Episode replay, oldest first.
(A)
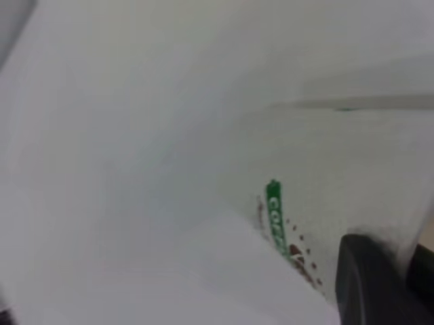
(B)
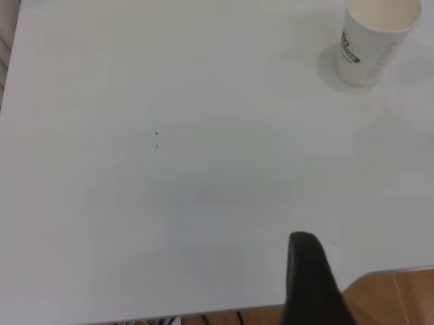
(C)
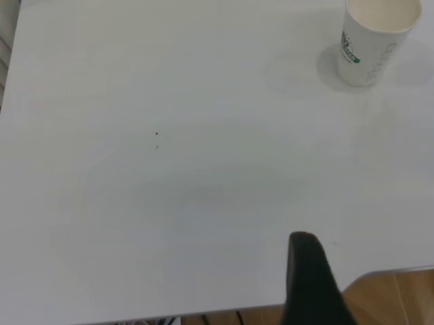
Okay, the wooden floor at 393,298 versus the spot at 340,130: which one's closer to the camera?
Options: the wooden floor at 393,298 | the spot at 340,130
the spot at 340,130

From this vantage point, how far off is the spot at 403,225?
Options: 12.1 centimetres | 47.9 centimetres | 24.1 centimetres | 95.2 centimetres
47.9 centimetres

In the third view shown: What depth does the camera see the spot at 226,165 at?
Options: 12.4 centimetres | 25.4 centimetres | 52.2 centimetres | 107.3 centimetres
52.2 centimetres

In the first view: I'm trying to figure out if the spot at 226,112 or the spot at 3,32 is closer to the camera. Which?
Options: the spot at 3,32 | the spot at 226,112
the spot at 226,112

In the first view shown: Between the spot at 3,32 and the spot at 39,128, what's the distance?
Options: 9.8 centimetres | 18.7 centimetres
9.8 centimetres

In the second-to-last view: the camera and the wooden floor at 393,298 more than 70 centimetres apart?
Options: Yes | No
Yes

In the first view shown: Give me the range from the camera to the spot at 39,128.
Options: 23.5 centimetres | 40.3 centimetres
40.3 centimetres

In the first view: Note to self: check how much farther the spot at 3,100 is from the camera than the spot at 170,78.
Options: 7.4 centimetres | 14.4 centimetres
14.4 centimetres

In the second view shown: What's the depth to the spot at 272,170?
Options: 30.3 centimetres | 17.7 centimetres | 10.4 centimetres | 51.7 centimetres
51.7 centimetres

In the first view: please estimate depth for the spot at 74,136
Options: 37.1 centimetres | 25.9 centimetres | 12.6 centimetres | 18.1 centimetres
37.1 centimetres

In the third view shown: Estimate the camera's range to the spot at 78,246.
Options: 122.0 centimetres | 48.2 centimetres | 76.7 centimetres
48.2 centimetres

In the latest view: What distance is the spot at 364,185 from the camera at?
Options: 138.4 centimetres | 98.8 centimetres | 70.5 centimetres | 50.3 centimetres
50.3 centimetres

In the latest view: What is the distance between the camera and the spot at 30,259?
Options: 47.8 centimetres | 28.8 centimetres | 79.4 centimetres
47.8 centimetres

